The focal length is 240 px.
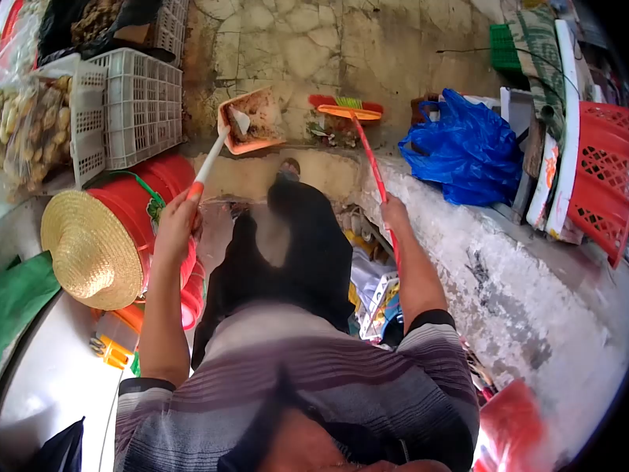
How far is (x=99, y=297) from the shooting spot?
0.463 meters

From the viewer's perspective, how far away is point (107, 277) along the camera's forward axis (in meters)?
0.420

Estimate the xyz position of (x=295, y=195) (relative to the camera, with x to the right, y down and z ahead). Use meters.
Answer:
(-0.055, -0.116, 0.693)

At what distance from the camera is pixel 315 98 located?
1.033m

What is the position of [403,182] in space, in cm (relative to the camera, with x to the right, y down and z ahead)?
(31.9, -18.3, 79.9)

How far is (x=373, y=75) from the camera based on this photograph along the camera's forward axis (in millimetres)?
1012

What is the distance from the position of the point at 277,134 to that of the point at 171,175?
0.474 m

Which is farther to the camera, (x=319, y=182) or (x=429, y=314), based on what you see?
(x=319, y=182)

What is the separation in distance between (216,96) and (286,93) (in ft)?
1.078

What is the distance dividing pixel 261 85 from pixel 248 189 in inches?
19.84

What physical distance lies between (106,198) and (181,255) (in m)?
0.296

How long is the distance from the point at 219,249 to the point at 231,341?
3.745ft

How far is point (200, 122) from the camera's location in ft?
3.142

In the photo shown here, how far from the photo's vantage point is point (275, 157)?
40.24 inches

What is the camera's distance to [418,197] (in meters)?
0.723

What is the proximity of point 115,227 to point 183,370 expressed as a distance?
33.7 centimetres

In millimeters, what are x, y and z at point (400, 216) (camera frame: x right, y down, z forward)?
(216, -47, 576)

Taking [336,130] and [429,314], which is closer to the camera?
[429,314]

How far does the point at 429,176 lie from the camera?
57.8 centimetres

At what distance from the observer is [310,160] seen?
106.2 centimetres
